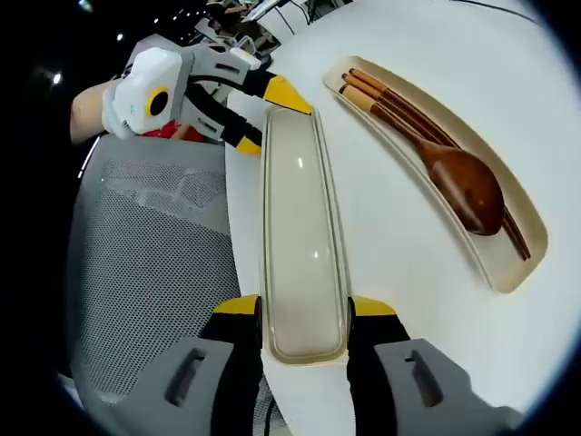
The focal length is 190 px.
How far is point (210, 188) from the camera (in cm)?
27.6
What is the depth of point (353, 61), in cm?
15.2
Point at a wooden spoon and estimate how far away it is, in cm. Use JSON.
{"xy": [460, 176], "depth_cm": 8.1}
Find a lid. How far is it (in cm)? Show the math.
Position in the image: (303, 279)
Opposite edges: (261, 235), (340, 235)
Apparent span = 340 - 261 = 79 px
Actual span: about 5.7 cm
Depth = focal length * actual span / apparent span = 190 * 5.7 / 79 = 13.7 cm
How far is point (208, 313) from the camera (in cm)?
19.2
